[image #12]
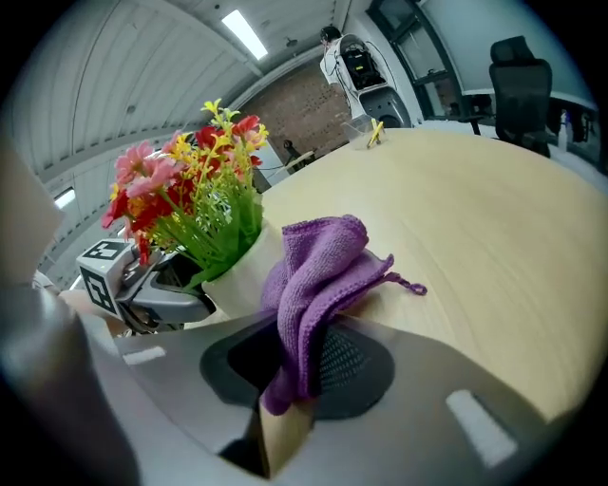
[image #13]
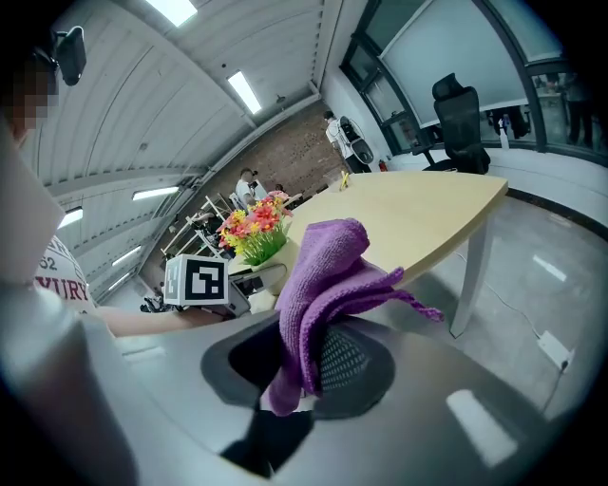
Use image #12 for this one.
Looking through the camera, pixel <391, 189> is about 0.2 meters away.
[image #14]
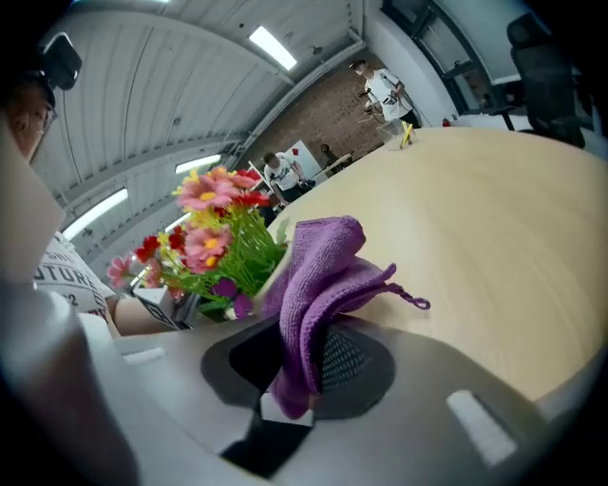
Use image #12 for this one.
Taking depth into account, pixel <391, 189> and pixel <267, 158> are 3.3 meters apart.
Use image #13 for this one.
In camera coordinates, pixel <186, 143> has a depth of 2.1 meters.
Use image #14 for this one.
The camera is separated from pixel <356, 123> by 2.6 meters.
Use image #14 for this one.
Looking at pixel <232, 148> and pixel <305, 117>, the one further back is pixel <232, 148>.
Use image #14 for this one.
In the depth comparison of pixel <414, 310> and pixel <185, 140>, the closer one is pixel <414, 310>.
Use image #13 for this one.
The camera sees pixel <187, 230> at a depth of 3.9 meters.
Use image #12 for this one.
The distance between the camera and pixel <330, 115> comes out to 2.6 meters.
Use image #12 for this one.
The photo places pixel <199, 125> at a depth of 2.6 meters.
